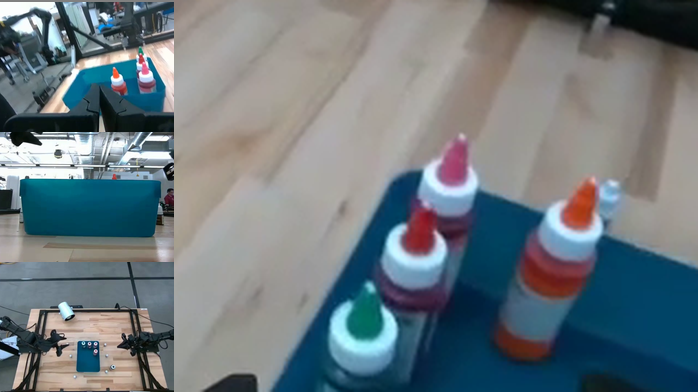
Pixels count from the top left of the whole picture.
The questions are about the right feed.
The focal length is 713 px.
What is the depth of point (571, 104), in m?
0.561
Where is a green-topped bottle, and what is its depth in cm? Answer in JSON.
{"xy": [357, 377], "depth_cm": 29.3}
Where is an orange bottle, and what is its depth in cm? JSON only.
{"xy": [549, 283], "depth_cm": 34.8}
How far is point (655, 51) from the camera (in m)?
0.621
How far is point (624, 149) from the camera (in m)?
0.532
